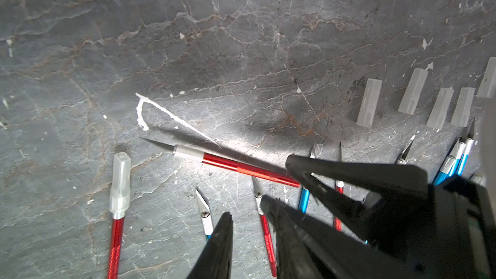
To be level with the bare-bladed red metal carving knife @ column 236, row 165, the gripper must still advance 62 millimetres.
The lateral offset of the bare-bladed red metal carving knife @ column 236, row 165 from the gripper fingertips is 15 millimetres to the left.
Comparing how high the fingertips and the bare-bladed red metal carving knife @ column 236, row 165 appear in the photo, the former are lower.
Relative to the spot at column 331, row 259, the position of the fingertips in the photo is higher.
